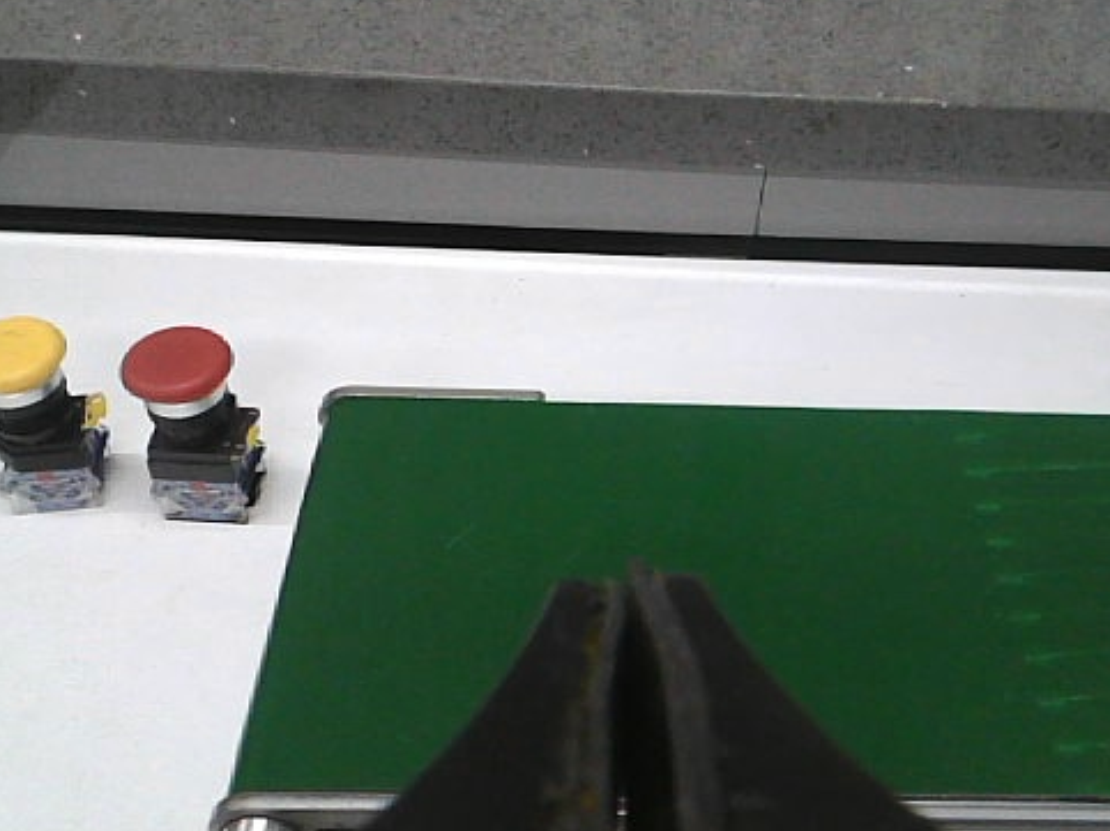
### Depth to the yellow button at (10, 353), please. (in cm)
It's roughly 40.8 cm from the lens.

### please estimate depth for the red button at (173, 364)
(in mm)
406 mm, roughly.

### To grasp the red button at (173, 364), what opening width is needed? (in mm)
Probably around 37 mm.

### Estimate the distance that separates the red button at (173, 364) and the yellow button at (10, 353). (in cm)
Roughly 5.9 cm in a straight line.

